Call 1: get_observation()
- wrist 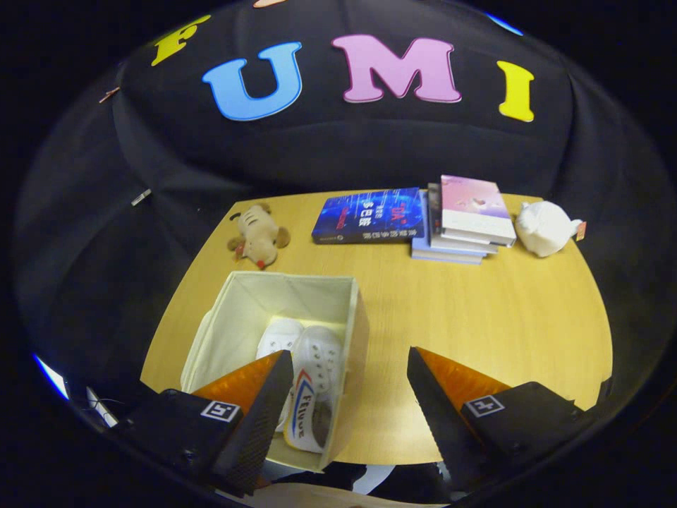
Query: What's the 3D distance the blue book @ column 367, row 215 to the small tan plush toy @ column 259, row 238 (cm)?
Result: approx 27.5 centimeters
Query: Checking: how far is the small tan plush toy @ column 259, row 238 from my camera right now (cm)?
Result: The depth is 56.0 centimeters.
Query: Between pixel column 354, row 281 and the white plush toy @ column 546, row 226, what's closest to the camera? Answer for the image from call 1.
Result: Pixel column 354, row 281.
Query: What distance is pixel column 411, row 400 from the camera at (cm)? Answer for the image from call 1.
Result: Roughly 27.6 centimeters.
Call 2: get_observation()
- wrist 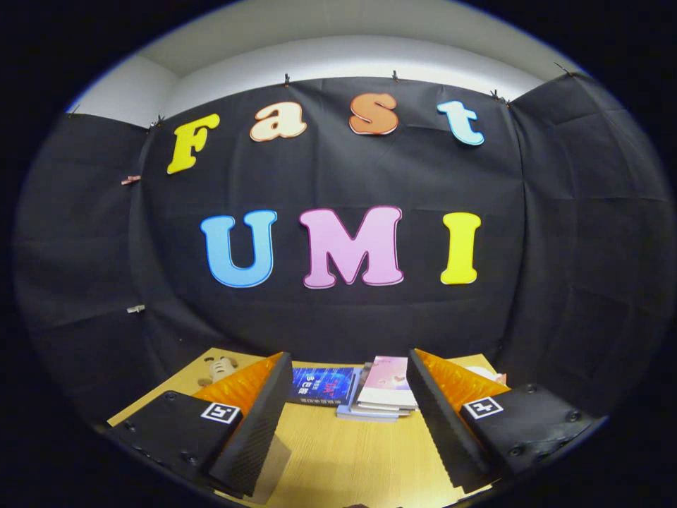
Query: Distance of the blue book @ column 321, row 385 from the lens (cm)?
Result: I'd estimate 55.8 centimeters.
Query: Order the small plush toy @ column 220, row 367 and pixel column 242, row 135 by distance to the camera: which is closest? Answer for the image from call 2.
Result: It looks like the small plush toy @ column 220, row 367 is nearer.
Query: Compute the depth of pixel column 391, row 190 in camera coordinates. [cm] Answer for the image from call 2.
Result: 79.0 centimeters, roughly.
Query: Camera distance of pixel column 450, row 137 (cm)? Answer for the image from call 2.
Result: I'd estimate 74.9 centimeters.
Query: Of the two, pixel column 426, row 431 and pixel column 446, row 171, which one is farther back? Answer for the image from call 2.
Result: Pixel column 446, row 171 is the farther one.
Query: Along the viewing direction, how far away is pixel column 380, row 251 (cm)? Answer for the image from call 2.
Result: About 81.0 centimeters from the camera.
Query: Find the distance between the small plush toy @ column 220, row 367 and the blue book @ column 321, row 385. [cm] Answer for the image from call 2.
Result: My estimate is 37.0 centimeters.
